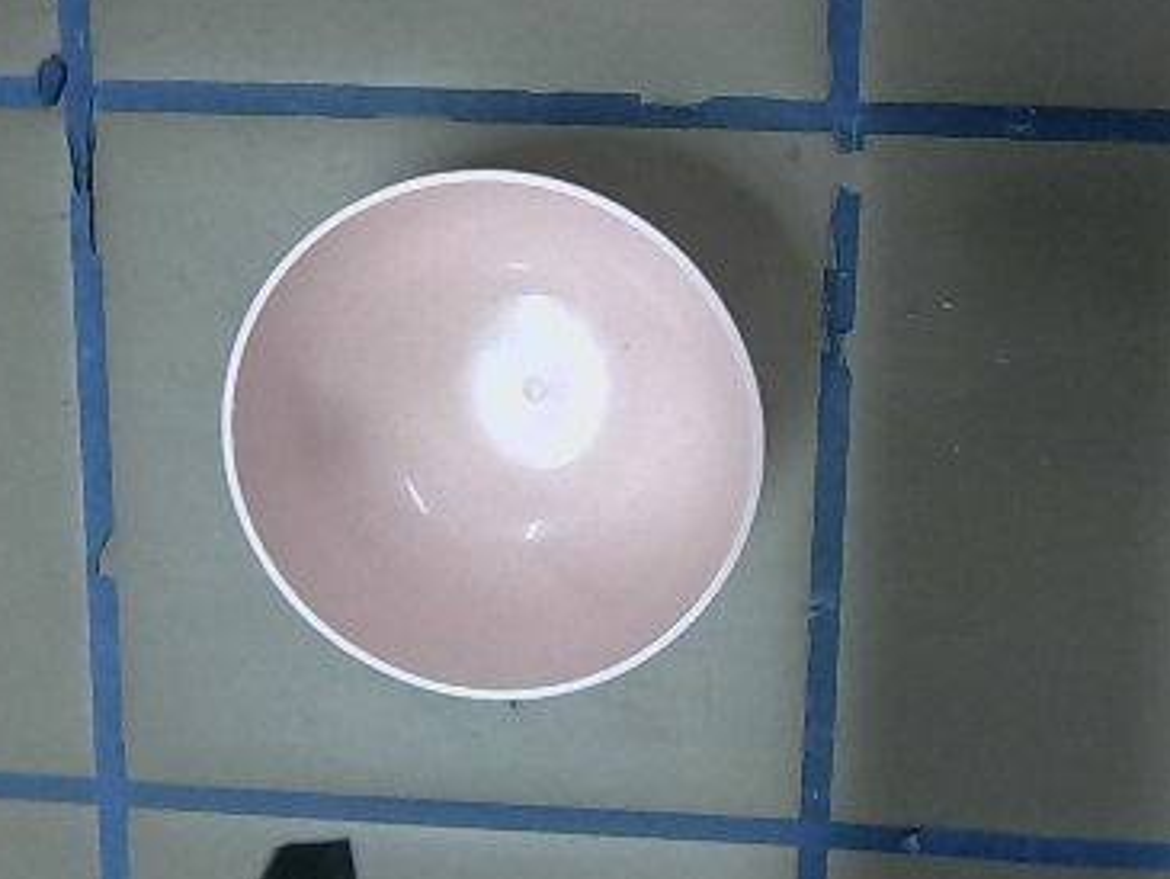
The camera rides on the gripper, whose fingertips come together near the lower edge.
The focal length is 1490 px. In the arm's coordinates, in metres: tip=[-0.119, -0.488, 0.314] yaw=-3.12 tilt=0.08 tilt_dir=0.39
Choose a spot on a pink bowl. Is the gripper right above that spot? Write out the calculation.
Pink bowl: pixel (495, 402)
Where the gripper would land: (808, 382)
Offset right in the picture ≈ -0.098 m
Offset up in the picture ≈ -0.003 m
Picture right, in the arm's axes = (cos(yaw), sin(yaw)) = (cos(-3.12), sin(-3.12)) = (-1.000, -0.022)
Picture up, in the arm's axes = (-sin(yaw), cos(yaw)) = (0.022, -1.000)
Move = offset right · picture right + offset up · picture up = -0.098 · (-1.000, -0.022) + (-0.003) · (0.022, -1.000) = (0.098, 0.005) m
New position = tip + move = (-0.119, -0.488) + (0.098, 0.005) = (-0.021, -0.483) m
Length of the move = √(0.098² + 0.005²) = 0.098 m
Lined up (within 0.02 m)? 0.098 ≥ 0.02, so no
